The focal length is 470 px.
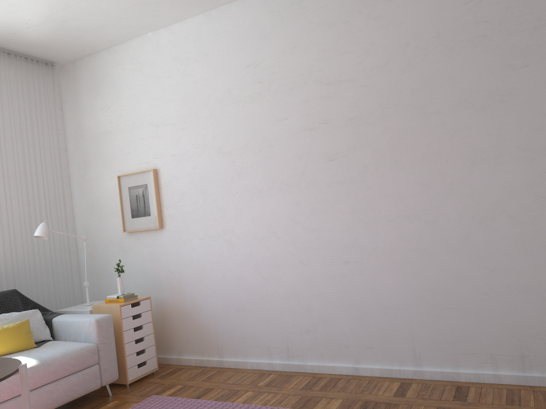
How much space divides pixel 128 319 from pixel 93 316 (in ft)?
1.01

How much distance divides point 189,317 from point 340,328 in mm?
1361

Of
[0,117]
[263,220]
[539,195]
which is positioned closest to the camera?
[539,195]

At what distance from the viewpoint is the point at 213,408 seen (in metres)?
3.00

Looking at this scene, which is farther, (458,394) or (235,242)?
(235,242)

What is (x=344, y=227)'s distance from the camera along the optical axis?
337cm

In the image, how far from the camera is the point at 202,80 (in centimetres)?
389

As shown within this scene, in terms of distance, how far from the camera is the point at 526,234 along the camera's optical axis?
2843 millimetres

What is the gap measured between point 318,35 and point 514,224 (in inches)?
72.8

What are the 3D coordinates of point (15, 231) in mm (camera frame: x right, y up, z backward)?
(-2200, -164, -4034)

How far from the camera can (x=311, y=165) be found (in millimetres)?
3473

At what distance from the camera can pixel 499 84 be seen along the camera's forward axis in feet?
9.44

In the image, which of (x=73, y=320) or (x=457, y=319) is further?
(x=73, y=320)

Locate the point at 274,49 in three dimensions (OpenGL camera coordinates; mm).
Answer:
(14, 1237, -3573)

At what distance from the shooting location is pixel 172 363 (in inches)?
163

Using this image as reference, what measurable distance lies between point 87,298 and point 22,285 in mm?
557

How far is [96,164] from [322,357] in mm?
2739

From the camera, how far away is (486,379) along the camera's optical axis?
2960 mm

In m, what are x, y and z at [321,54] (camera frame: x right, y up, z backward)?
(0.35, 1.14, -3.40)

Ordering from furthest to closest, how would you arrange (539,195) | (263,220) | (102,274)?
(102,274)
(263,220)
(539,195)

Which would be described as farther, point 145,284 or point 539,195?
point 145,284

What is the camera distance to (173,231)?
13.4 feet

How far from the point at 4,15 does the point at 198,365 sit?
3.13 meters
